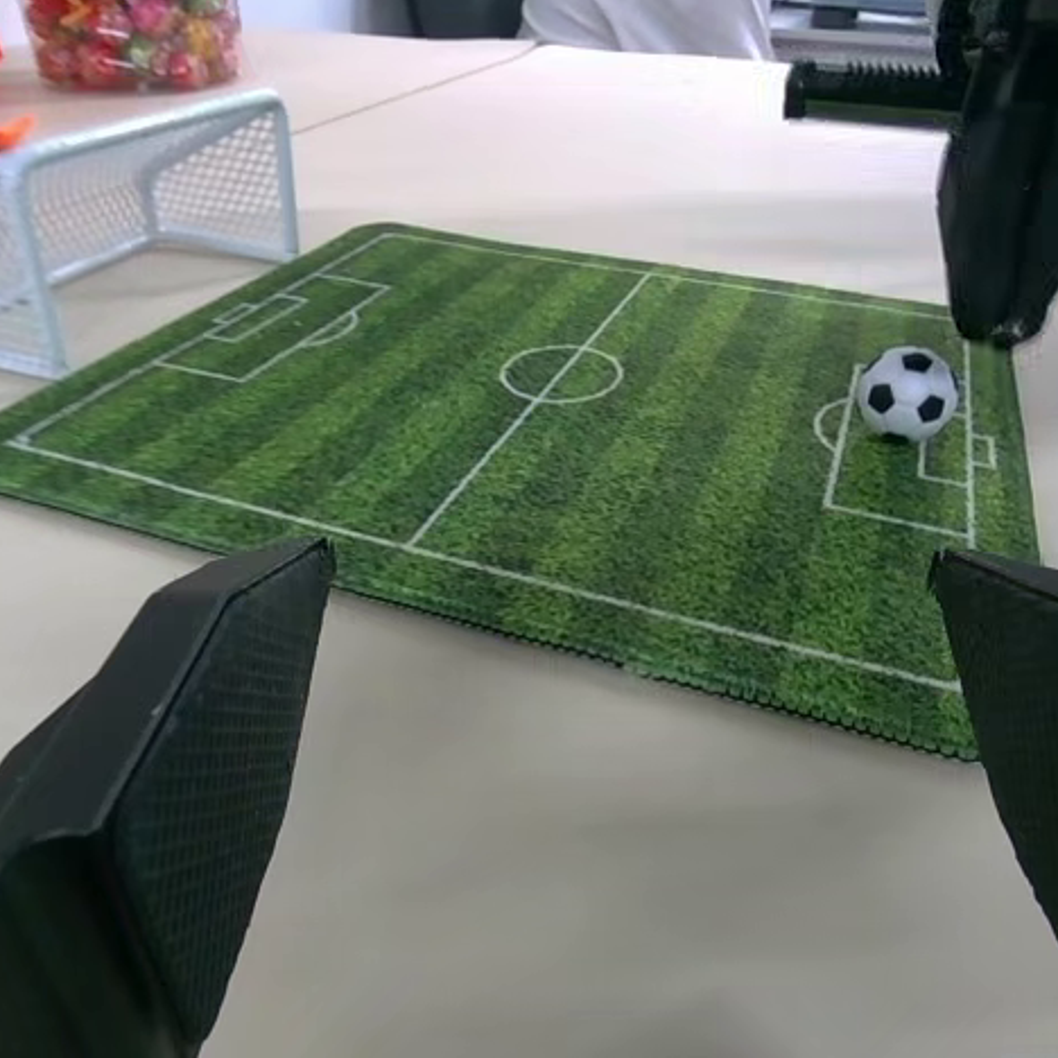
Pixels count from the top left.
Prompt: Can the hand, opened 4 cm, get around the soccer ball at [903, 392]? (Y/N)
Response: Y

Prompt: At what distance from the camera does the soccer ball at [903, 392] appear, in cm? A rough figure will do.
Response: 20

